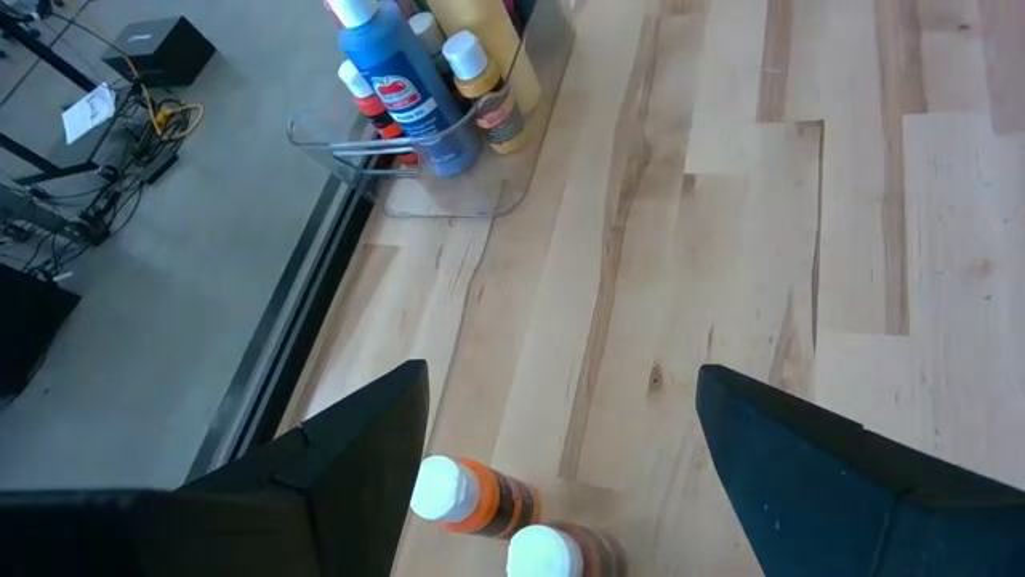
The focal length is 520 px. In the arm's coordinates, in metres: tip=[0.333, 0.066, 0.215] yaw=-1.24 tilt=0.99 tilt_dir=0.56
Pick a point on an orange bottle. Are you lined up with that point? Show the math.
Orange bottle: at (468, 497)
Going straight down, the gripper lands at: (670, 541)
Offset right in the picture ≈ -0.077 m
Offset up in the picture ≈ 0.010 m
Picture right, in the arm's axes = (cos(yaw), sin(yaw)) = (cos(-1.24), sin(-1.24)) = (0.325, -0.946)
Picture up, in the arm's axes = (-sin(yaw), cos(yaw)) = (0.946, 0.325)
Move = offset right * picture right + offset up * picture up = -0.077 * (0.325, -0.946) + 0.010 * (0.946, 0.325) = (-0.016, 0.076) m
New position = tip + move = (0.333, 0.066) + (-0.016, 0.076) = (0.317, 0.142) m
Distance to move = sqrt((-0.016)^2 + 0.076^2) = 0.078 m
Lined up (within 0.02 m)? 0.078 >= 0.02, so no
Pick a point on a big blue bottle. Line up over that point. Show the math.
Big blue bottle: at (378, 42)
Going straight down, the gripper lands at: (670, 541)
Offset right in the picture ≈ -0.125 m
Offset up in the picture ≈ 0.288 m
Picture right, in the arm's axes = (cos(yaw), sin(yaw)) = (cos(-1.24), sin(-1.24)) = (0.325, -0.946)
Picture up, in the arm's axes = (-sin(yaw), cos(yaw)) = (0.946, 0.325)
Move = offset right * picture right + offset up * picture up = -0.125 * (0.325, -0.946) + 0.288 * (0.946, 0.325) = (0.232, 0.212) m
New position = tip + move = (0.333, 0.066) + (0.232, 0.212) = (0.565, 0.278) m
Distance to move = sqrt(0.232^2 + 0.212^2) = 0.314 m
Lined up already (within 0.02 m)? 0.314 >= 0.02, so no
